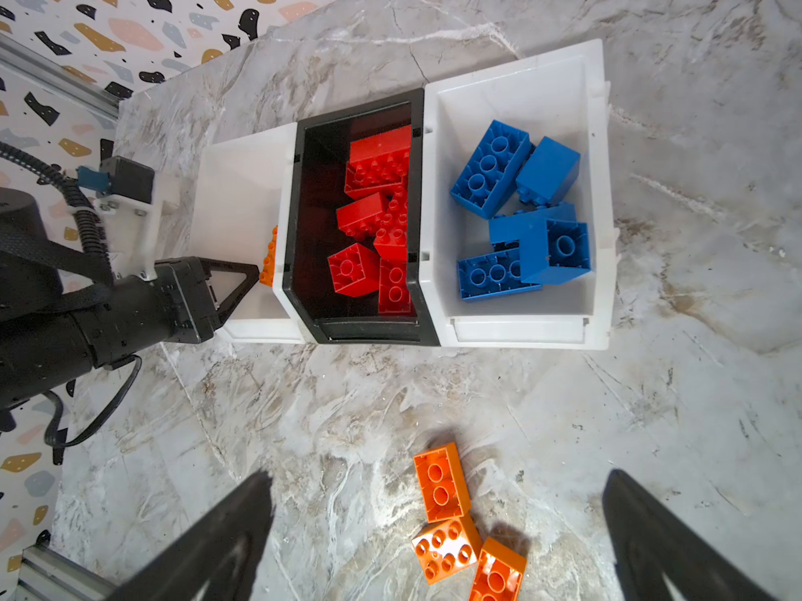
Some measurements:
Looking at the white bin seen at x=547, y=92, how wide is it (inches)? roughly 4.7 in
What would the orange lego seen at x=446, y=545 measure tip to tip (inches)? roughly 2.1 in
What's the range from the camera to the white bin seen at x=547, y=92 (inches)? roughly 9.5 in
